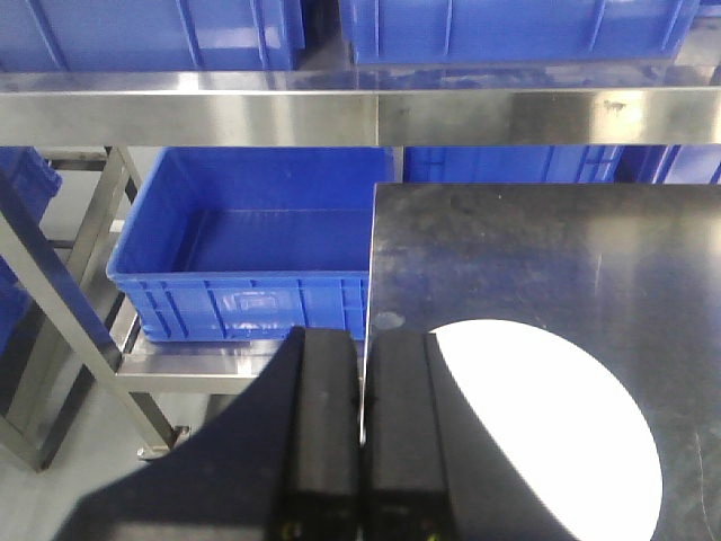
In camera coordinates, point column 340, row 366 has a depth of 10.2 cm.
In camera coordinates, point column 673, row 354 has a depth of 41.6 cm.
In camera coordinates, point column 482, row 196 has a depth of 53.9 cm.
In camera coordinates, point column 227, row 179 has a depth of 107.4 cm.
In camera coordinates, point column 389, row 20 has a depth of 50.0 cm.
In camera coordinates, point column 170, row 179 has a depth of 102.7 cm.
